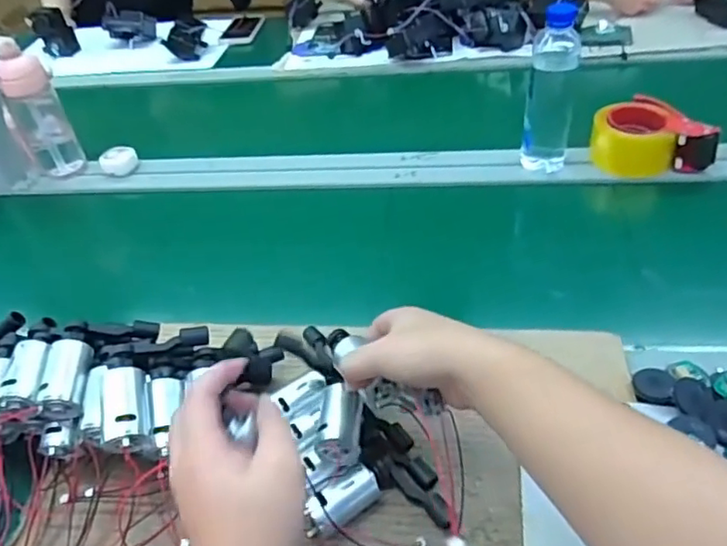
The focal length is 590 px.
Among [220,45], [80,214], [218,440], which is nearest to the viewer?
[218,440]

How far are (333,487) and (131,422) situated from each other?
16.6 cm

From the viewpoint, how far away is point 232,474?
33.5cm

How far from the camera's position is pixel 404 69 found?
46.20 inches

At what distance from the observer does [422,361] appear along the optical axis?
0.411 meters

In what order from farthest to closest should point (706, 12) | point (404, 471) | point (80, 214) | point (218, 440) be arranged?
point (706, 12) → point (80, 214) → point (404, 471) → point (218, 440)

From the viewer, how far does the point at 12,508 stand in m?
0.510

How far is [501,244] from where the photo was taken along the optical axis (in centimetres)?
98.9

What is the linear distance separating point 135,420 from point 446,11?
988 millimetres

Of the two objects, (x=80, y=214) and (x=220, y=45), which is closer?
(x=80, y=214)

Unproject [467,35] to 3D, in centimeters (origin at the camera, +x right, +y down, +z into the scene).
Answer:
(20.4, -46.4, 115.4)

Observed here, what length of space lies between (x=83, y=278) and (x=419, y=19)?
2.552ft

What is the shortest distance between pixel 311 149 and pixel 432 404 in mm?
1322

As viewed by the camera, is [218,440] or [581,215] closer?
[218,440]

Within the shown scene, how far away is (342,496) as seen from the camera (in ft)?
1.535

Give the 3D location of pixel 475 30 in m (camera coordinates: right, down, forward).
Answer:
(0.223, -0.482, 1.175)

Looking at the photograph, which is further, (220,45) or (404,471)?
(220,45)

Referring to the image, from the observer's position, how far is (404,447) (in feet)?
1.703

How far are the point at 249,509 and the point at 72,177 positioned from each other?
0.807 m

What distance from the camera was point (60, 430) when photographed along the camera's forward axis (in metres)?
0.501

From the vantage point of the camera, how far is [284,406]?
21.21 inches

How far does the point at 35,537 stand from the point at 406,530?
0.311 m

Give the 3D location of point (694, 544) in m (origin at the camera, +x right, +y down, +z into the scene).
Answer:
(0.153, 0.125, 0.273)
